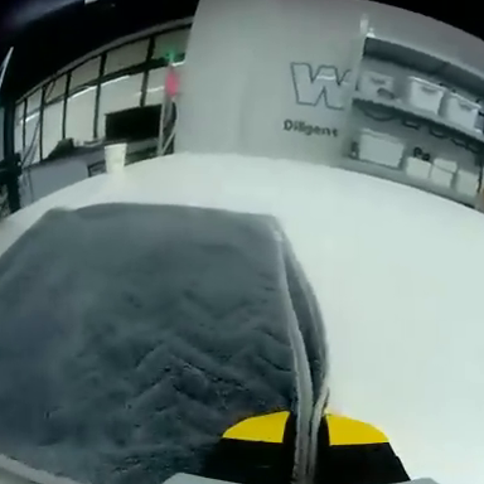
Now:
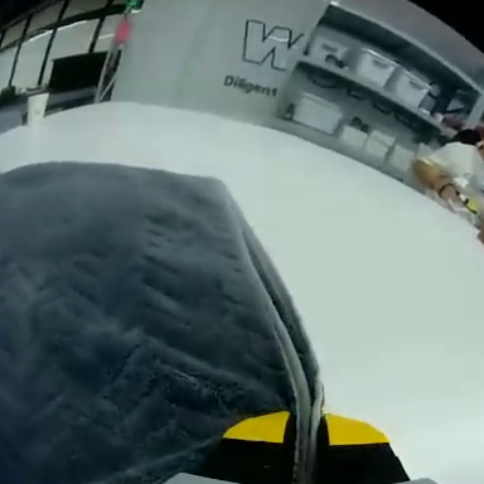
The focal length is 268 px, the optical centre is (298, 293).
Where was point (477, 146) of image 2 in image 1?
out of view
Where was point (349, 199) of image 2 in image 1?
[456, 241]
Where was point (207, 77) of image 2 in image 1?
[265, 123]
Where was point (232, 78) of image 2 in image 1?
[291, 122]
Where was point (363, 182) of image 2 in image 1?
[454, 219]
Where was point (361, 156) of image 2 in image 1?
[427, 186]
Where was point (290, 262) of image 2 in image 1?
[452, 312]
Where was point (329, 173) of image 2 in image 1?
[427, 215]
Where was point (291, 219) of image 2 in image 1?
[432, 270]
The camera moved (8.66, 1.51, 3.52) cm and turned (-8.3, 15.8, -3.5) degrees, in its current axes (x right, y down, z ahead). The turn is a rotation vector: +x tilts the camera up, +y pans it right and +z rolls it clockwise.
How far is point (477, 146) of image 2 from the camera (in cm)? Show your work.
Match in image 1: out of view, so can't triangulate
Depth: about 102.1 cm
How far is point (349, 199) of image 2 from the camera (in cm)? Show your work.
Match in image 1: (456, 241)
Lens distortion: too large to triangulate
Depth: about 44.1 cm
